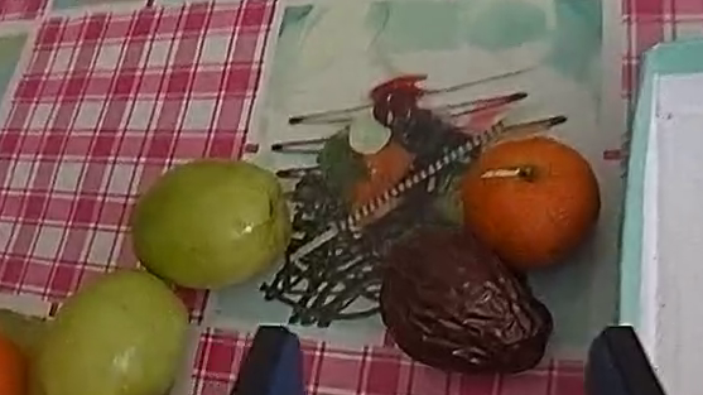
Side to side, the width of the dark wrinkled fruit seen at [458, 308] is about 0.044 m.
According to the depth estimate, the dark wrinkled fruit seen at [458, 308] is 0.179 m from the camera.
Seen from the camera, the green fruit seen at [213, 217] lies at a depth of 0.202 m.
